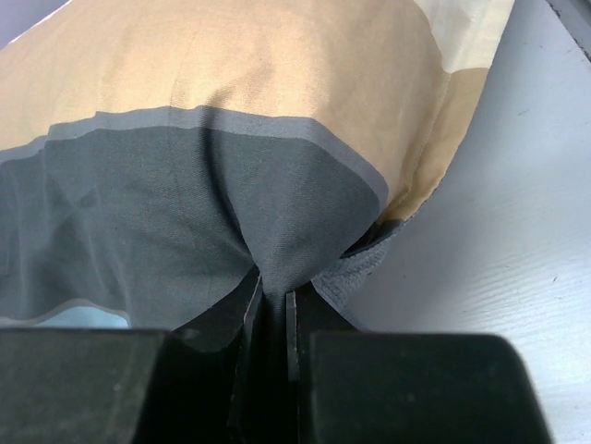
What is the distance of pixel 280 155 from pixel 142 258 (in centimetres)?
9.9

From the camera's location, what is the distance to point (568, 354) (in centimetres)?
20.9

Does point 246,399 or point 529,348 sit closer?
point 246,399

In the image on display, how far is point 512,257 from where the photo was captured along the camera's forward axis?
0.782 feet

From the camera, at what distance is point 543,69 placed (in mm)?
266

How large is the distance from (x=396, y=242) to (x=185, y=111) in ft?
0.626

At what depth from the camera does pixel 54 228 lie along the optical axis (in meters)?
0.242

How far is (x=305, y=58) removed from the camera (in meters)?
0.134

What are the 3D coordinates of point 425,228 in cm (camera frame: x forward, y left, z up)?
(27.3, -9.6, -0.1)

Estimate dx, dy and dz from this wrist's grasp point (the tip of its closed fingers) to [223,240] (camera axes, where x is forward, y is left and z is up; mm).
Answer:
(3, 24, 11)

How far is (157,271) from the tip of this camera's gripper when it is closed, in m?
0.071

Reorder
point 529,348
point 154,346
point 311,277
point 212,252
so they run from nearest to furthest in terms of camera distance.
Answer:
point 154,346
point 311,277
point 212,252
point 529,348

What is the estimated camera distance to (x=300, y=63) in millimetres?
134

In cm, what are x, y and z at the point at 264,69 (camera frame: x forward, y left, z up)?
(13.7, 1.2, 5.9)

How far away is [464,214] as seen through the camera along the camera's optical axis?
0.860 ft

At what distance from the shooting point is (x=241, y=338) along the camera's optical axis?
0.072 m

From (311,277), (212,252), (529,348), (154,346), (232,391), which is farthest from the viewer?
(529,348)

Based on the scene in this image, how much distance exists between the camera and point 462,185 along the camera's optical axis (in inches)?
10.59

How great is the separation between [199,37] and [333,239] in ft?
0.338

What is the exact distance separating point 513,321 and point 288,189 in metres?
0.188

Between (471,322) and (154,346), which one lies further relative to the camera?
(471,322)

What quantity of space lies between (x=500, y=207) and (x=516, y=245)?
29 mm

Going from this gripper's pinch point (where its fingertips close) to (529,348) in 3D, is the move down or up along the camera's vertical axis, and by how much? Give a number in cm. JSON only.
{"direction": "down", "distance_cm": 5.7}

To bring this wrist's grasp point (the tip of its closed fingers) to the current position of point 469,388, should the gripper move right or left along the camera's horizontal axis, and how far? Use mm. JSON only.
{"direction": "right", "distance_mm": 21}

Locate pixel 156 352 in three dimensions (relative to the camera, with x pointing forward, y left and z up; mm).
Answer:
(36, 14, -13)

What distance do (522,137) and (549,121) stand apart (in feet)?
0.064

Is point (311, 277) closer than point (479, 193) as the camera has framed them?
Yes
